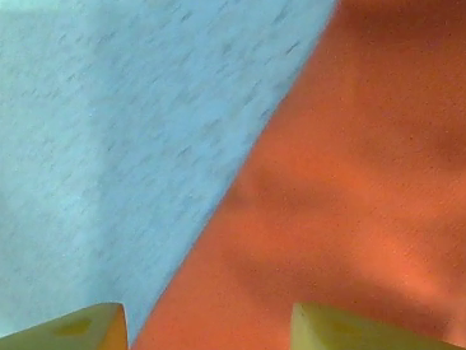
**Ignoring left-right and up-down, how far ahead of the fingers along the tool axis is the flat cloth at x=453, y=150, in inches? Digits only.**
1.9

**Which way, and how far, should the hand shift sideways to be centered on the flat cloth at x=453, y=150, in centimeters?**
6.5 right

